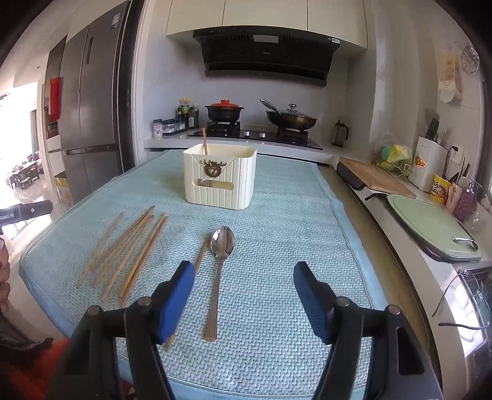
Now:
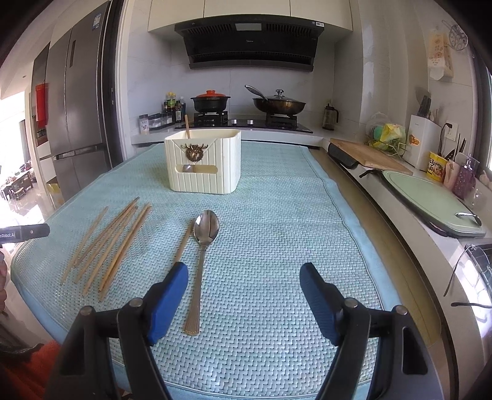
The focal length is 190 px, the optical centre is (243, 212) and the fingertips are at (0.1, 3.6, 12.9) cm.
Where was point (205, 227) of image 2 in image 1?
[222, 243]
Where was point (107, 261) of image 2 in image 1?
[126, 268]
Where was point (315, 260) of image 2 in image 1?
[320, 278]
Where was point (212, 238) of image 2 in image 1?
[228, 253]
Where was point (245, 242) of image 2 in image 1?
[258, 258]
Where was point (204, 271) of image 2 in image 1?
[221, 284]
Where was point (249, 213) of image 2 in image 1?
[262, 230]
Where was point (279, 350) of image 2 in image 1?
[285, 356]
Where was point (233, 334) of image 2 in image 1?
[246, 341]
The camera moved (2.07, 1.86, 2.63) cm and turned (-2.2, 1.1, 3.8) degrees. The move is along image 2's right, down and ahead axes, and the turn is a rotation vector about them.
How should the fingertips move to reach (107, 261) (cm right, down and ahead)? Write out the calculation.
Same point in image 1: (126, 268)
Lens distortion: too large to triangulate
Depth by eye ≈ 23.2 cm
Right of the camera ≈ -21.1 cm
Down from the camera ≈ 7.6 cm
Offset = (right, down, depth) - fingertips = (-21.1, 7.6, 23.2) - (0.1, 3.6, 12.9) = (-21.2, 4.0, 10.3) cm
Between the fingers? no
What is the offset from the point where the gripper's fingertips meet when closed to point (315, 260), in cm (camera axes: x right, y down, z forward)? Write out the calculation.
Same point in image 1: (320, 278)
Lens distortion: too large to triangulate
Depth by eye ≈ 25.6 cm
Right of the camera ≈ 10.6 cm
Down from the camera ≈ 6.9 cm
Offset = (right, down, depth) - fingertips = (10.6, 6.9, 25.6) - (0.1, 3.6, 12.9) = (10.5, 3.3, 12.7) cm
Between the fingers? no
